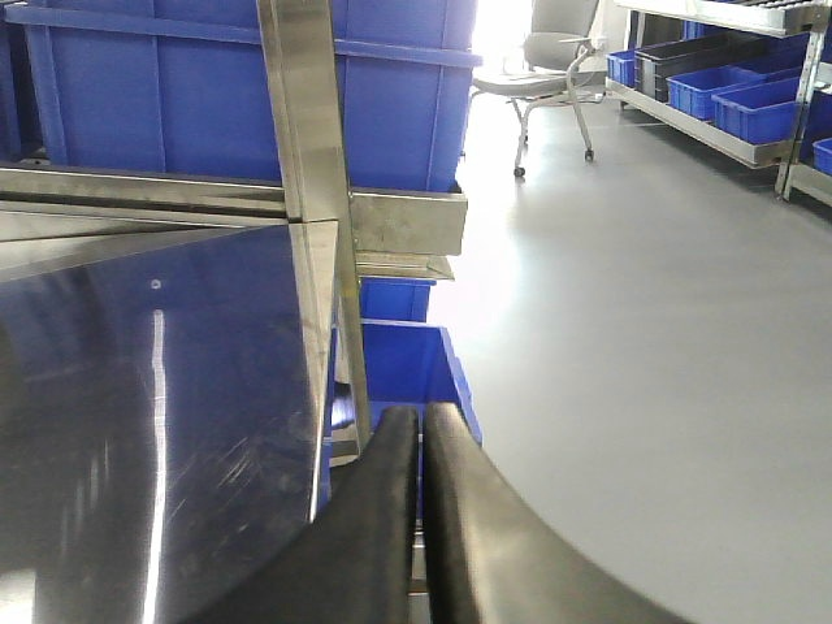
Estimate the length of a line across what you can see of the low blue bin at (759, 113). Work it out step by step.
Physical size ~ 36.5 cm
Opposite edges: (715, 122), (795, 107)
Apparent size = sqrt((795 - 715)**2 + (122 - 107)**2) = 81 px
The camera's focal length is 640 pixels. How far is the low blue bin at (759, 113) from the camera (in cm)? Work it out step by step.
Depth = focal length * physical size / apparent size = 640 * 36.5 / 81 = 288.4 cm
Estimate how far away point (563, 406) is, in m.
1.65
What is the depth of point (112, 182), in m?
0.68
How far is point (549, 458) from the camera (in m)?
1.49
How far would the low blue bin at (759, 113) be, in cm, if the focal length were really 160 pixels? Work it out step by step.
Depth = focal length * physical size / apparent size = 160 * 36.5 / 81 = 72.1 cm
